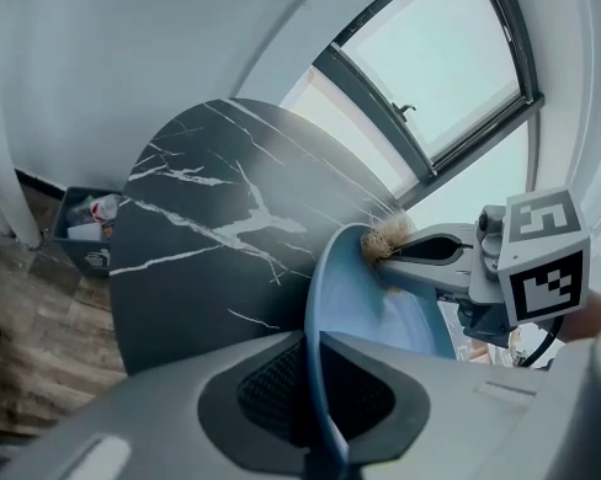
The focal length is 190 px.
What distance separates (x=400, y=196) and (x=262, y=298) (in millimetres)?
1168

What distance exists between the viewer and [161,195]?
0.10m

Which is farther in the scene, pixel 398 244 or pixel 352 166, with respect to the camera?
pixel 352 166

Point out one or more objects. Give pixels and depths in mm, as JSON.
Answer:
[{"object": "plate", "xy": [340, 300], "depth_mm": 143}]

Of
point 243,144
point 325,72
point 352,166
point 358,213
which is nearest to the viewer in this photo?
point 243,144

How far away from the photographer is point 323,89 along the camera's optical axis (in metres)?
0.60

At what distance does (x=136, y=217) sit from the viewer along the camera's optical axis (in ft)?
0.28

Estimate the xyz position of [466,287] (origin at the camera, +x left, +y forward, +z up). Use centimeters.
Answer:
(-13.2, 11.5, -3.8)

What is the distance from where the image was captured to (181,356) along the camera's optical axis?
0.07m

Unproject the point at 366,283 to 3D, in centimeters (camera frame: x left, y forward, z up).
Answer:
(-6.4, 17.2, -4.3)

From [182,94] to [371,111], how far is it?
0.67 m

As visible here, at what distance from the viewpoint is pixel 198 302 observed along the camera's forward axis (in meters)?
0.09

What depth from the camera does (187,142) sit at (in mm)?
139

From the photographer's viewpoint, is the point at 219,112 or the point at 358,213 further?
the point at 358,213

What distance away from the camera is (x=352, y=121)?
71.2cm

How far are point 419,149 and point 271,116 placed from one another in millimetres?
837

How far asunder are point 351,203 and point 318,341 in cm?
24.5

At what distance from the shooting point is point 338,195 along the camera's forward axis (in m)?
0.28
